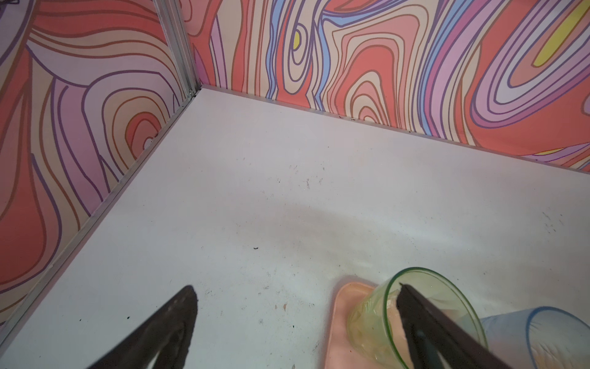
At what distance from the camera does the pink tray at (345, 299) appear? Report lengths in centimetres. 29.6 centimeters
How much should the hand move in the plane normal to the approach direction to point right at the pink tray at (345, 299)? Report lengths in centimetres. Right: 7.2 centimeters, down: 18.6 centimeters
